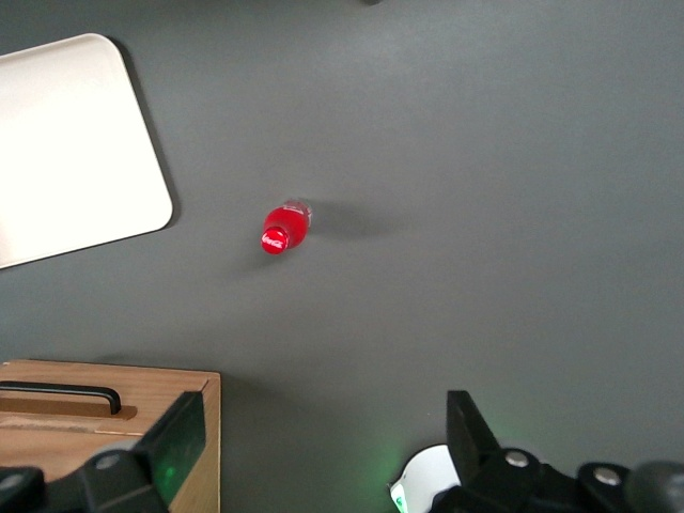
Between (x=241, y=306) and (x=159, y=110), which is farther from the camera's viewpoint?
(x=241, y=306)

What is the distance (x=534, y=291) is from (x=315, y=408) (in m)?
0.40

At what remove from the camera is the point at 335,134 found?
1.886 feet

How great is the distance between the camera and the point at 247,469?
0.69m

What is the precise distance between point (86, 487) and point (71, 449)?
0.48m

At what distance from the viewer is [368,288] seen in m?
0.63

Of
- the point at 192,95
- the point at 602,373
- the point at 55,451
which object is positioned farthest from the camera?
the point at 602,373

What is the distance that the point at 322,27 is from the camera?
0.54 metres

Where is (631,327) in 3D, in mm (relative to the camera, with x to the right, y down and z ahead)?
(457, 113, 655)

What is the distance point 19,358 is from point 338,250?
1.723 ft

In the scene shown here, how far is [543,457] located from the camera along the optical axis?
2.312 ft

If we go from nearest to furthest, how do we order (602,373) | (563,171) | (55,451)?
(55,451) → (563,171) → (602,373)

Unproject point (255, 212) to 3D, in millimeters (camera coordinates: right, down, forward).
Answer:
(-131, -65, 596)

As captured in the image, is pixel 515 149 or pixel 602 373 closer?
pixel 515 149

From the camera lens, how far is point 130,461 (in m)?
0.10

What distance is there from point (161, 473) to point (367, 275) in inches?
20.50

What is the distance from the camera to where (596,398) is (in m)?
0.68

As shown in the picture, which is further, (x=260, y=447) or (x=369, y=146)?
(x=260, y=447)

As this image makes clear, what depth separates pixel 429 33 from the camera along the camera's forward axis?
1.801 feet

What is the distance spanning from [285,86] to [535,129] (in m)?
0.36

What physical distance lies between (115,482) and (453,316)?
0.60 m

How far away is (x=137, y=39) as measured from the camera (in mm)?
539

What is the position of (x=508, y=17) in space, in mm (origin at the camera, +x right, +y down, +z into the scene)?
(217, -322, 547)
